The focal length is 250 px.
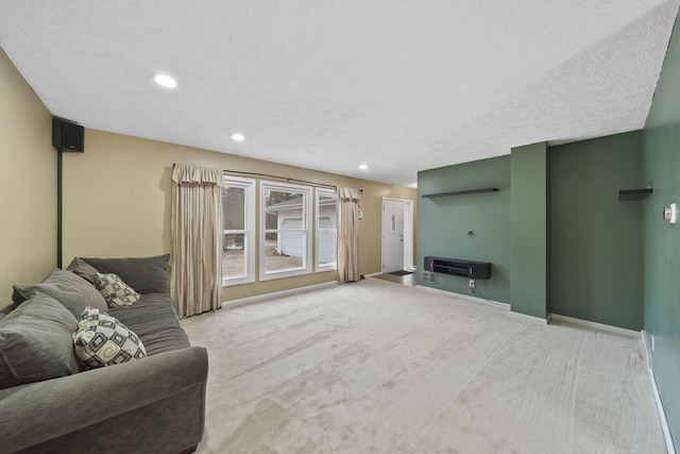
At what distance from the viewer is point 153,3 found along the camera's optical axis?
1290 mm

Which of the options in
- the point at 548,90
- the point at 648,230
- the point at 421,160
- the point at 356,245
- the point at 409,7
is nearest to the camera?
the point at 409,7

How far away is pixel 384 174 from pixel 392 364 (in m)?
4.04

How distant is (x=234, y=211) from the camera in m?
4.20

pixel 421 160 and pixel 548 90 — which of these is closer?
pixel 548 90

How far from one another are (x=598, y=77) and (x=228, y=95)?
9.50ft

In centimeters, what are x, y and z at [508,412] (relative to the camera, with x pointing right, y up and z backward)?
(116, -127, -175)

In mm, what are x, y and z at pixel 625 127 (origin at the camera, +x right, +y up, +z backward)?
(3206, 1122, -2855)

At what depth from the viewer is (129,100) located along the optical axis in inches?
90.8

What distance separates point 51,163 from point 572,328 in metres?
6.18

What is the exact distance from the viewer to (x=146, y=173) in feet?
10.9

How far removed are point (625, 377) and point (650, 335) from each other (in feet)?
1.75

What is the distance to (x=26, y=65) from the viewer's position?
5.89 feet

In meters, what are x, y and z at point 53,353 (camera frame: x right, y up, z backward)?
(-1.23, -0.54, -1.09)

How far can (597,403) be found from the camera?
183cm

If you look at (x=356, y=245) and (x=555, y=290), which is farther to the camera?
(x=356, y=245)

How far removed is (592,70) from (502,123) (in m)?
0.95

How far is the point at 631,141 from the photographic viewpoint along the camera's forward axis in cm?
299

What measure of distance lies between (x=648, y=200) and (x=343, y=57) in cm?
327

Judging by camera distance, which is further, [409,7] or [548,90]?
[548,90]

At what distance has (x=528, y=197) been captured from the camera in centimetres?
349

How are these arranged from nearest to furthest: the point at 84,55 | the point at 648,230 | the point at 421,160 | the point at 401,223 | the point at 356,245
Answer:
the point at 84,55
the point at 648,230
the point at 421,160
the point at 356,245
the point at 401,223

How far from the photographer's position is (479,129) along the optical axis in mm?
2908
